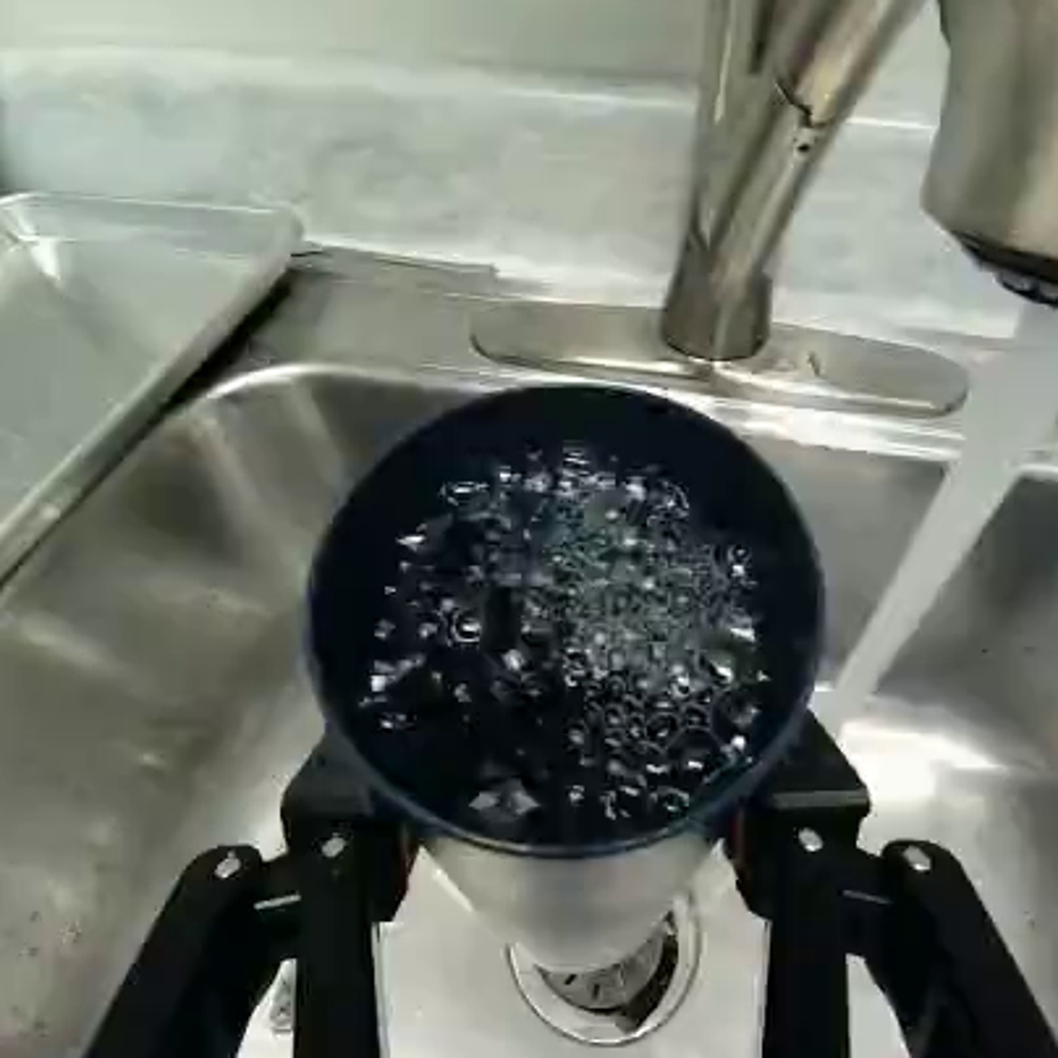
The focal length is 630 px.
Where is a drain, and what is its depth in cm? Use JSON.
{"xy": [614, 1004], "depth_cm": 35.5}
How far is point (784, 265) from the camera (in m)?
0.37
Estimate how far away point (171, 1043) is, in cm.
9.1
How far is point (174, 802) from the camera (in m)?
0.36
